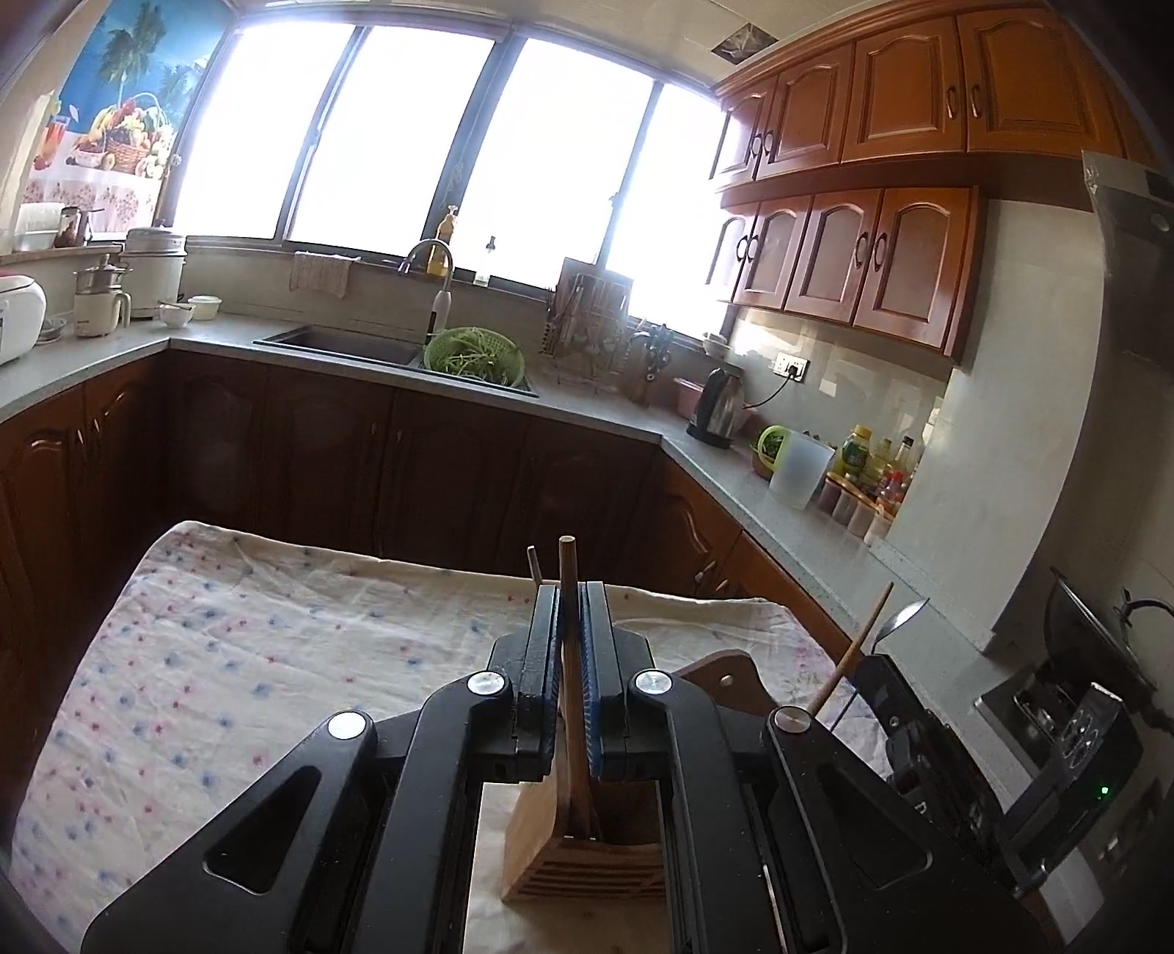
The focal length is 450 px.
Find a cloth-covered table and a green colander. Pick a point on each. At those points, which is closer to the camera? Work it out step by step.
Cloth-covered table: at (219, 660), depth: about 26.2 cm
Green colander: at (475, 357), depth: about 131.3 cm
Comparison: 26.2 < 131.3
Answer: cloth-covered table
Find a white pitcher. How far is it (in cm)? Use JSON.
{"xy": [799, 470], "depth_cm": 95.4}
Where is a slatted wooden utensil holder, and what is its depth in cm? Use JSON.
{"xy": [587, 859], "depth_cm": 14.7}
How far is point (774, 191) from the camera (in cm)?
116.0
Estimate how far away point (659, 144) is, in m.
1.530
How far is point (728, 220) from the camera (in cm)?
150.7
